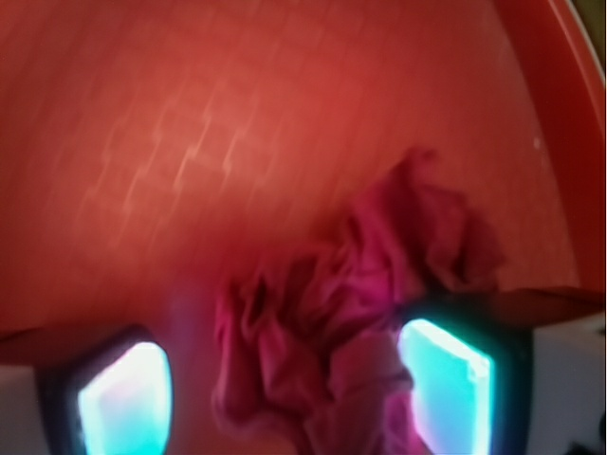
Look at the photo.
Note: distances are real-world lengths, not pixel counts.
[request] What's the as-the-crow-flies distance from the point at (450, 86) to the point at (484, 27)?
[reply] 2.4 cm.
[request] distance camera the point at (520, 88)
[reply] 9.1 cm.
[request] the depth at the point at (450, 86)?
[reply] 8.7 cm.
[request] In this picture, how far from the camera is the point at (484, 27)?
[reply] 8.8 cm.
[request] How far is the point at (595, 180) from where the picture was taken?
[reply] 8.5 cm.
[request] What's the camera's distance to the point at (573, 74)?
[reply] 7.9 cm.
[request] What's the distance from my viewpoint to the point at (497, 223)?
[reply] 9.0 cm.
